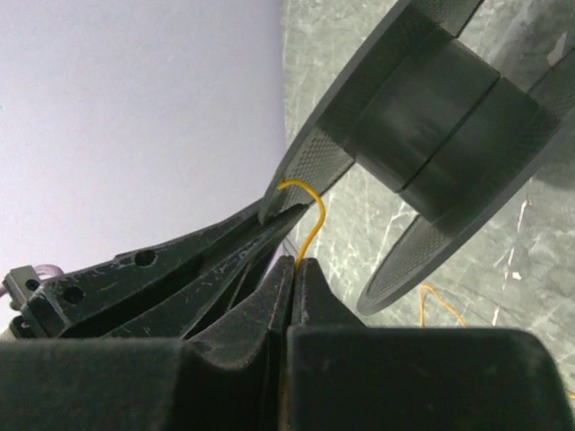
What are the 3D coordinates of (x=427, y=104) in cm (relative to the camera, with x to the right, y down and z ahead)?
(6.2, -4.9, 18.7)

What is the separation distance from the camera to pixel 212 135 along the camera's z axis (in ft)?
2.466

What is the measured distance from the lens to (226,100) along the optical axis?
28.81 inches

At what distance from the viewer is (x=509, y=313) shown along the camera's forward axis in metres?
0.341

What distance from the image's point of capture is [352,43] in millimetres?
488

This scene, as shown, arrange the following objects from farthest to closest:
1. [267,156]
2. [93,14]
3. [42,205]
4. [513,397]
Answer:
1. [267,156]
2. [42,205]
3. [93,14]
4. [513,397]

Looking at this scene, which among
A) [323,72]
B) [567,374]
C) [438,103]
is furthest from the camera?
[323,72]

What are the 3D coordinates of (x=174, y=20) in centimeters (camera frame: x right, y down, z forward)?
(-16.8, -29.1, 65.3)

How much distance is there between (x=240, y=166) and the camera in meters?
0.795

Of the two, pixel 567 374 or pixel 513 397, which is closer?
pixel 513 397

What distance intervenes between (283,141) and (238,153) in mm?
85

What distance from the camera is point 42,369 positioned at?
0.033 meters

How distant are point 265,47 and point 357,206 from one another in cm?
33.2

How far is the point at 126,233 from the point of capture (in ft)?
2.552

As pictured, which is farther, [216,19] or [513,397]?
[216,19]

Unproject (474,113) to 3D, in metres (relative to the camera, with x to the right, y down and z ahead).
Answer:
(0.082, -0.045, 0.184)

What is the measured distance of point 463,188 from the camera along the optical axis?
190 millimetres

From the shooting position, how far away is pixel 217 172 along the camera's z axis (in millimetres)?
784

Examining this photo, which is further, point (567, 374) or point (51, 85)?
point (51, 85)

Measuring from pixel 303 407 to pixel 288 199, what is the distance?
0.179 m

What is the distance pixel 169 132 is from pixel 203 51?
14.1 centimetres

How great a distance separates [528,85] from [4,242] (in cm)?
75.9

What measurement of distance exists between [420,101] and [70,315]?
16.9 cm
